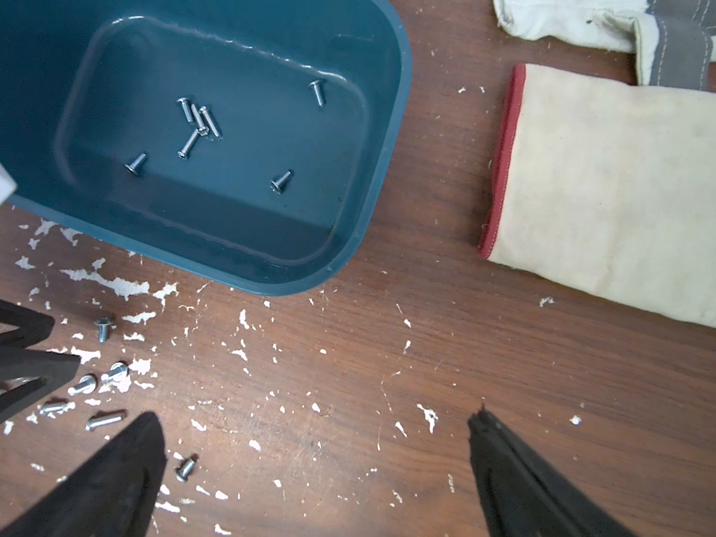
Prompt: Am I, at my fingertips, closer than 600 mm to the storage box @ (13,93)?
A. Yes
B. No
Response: A

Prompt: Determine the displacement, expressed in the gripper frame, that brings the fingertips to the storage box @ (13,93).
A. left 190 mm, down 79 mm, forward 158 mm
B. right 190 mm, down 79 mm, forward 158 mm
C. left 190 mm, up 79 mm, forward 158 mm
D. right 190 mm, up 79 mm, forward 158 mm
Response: C

